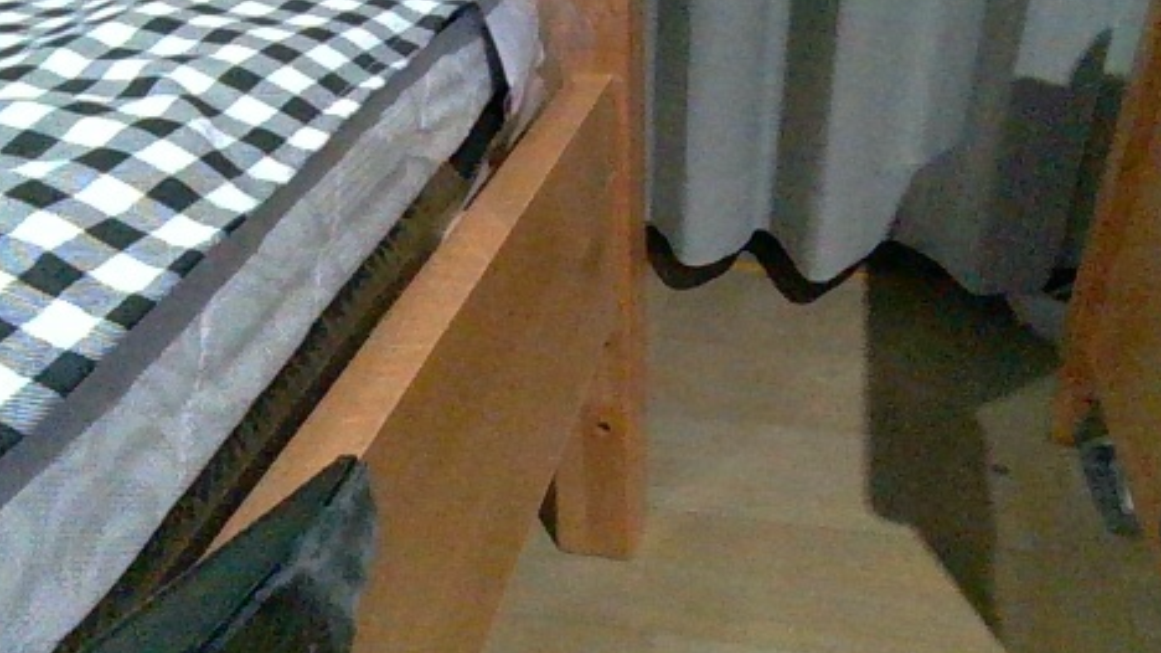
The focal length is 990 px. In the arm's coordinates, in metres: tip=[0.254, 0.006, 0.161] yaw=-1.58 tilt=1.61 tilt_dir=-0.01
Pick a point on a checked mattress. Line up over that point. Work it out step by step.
Checked mattress: pixel (110, 105)
Going straight down, the gripper lands: below the picture
Gap right in the picture ~ -0.156 m
Gap up in the picture ~ 0.169 m
Picture right, in the arm's axes = (cos(yaw), sin(yaw)) = (cos(-1.58), sin(-1.58)) = (-0.009, -1.000)
Picture up, in the arm's axes = (-sin(yaw), cos(yaw)) = (1.000, -0.009)
Move = gap right * picture right + gap up * picture up = -0.156 * (-0.009, -1.000) + 0.169 * (1.000, -0.009) = (0.170, 0.154) m
Target = tip + move = (0.254, 0.006) + (0.170, 0.154) = (0.424, 0.160) m
Length of the move = sqrt(0.170**2 + 0.154**2) = 0.229 m
Lined up before the move (within 0.02 m)? 0.229 >= 0.02, so no
